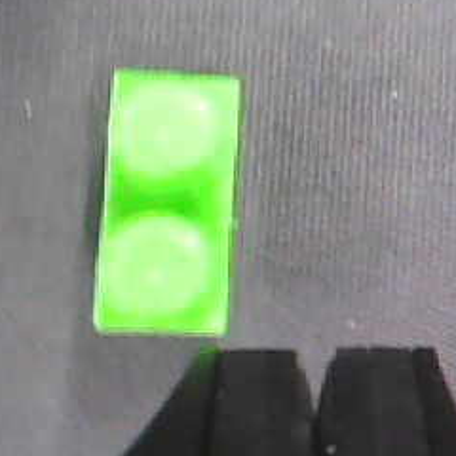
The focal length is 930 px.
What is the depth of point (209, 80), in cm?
22.7
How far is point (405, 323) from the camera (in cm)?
25.8
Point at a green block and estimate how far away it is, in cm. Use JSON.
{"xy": [175, 120], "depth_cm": 22.3}
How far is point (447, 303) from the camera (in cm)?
25.8
